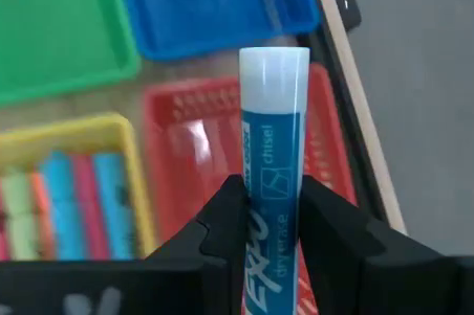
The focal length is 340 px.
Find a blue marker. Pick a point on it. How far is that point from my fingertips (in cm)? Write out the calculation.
Where the fingertips would meet: at (271, 186), depth: about 10.9 cm
Blue marker: at (271, 201), depth: about 8.9 cm
Forward = object depth - fingertip depth = 8.9 - 10.9 = -2.0 cm
Right of the fingertips: about -0.2 cm
Down from the fingertips: about 0.1 cm
Total distance = sqrt(forward^2 + right^2 + down^2) = sqrt((-2.0)^2 + (-0.2)^2 + 0.1^2) = 2.0 cm
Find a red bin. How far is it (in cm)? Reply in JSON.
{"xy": [192, 149], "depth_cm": 23.7}
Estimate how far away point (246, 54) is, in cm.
8.6
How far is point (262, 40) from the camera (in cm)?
20.8
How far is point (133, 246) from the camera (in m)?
0.204
